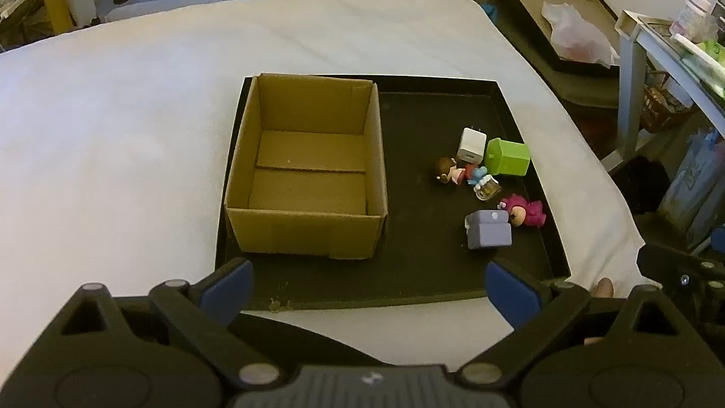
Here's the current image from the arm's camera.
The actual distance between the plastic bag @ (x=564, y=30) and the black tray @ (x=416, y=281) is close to 697 millimetres.
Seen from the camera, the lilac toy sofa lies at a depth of 414 millimetres.
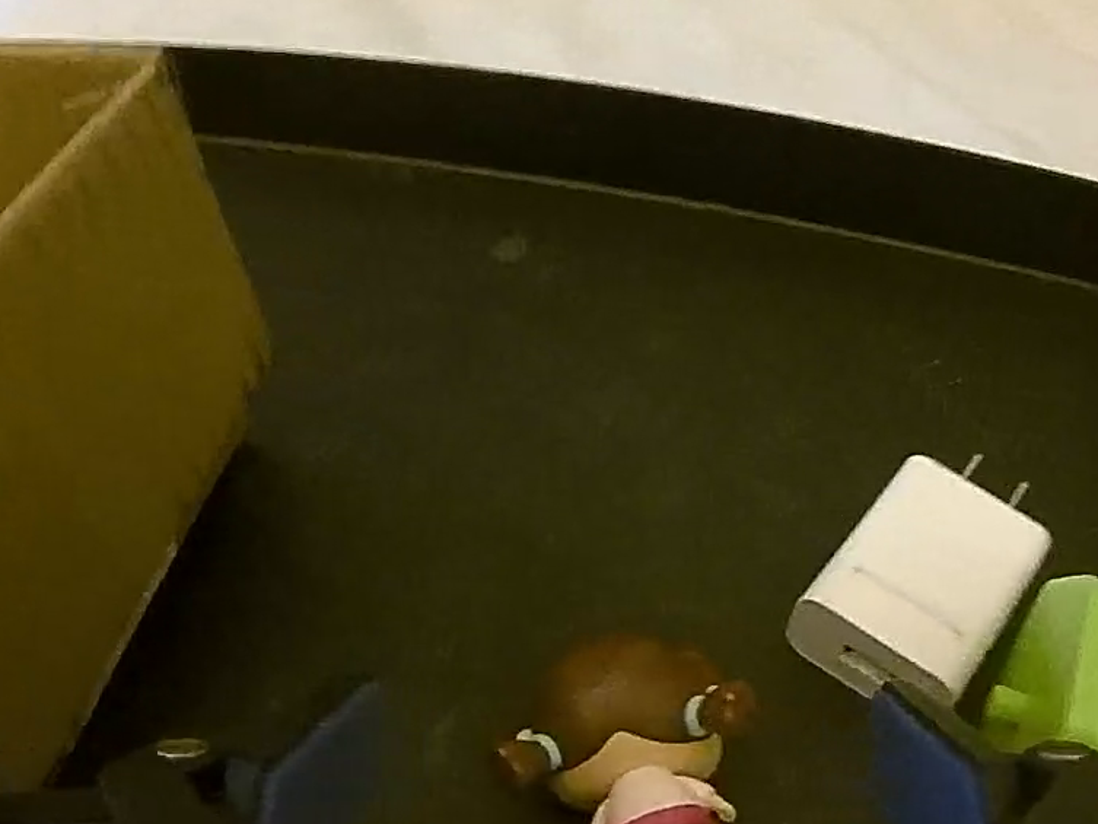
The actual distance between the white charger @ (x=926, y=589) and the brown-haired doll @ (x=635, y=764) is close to 68 millimetres.
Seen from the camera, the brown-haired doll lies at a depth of 171 millimetres.
